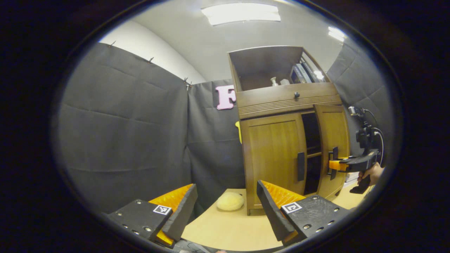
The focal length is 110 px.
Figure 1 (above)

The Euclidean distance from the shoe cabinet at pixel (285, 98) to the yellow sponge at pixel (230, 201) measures 28 inches.
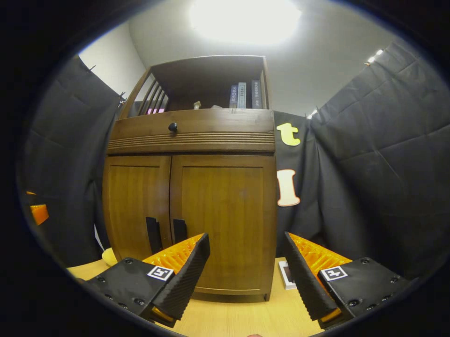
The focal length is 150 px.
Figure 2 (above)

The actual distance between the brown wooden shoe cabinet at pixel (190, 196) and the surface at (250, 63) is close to 28 inches.
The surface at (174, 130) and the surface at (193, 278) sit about 15 inches from each other.
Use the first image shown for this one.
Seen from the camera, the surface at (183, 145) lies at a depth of 44 inches.
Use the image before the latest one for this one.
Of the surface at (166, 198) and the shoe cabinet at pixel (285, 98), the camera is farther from the shoe cabinet at pixel (285, 98).
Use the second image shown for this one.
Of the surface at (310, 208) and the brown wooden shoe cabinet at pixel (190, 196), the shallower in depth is the brown wooden shoe cabinet at pixel (190, 196).
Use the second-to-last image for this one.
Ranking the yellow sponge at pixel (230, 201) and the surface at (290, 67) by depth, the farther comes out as the surface at (290, 67).
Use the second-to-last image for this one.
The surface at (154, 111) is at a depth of 36 inches.
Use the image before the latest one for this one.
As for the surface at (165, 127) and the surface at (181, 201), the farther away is the surface at (165, 127).
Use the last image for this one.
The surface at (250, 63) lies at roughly 22 inches from the camera.
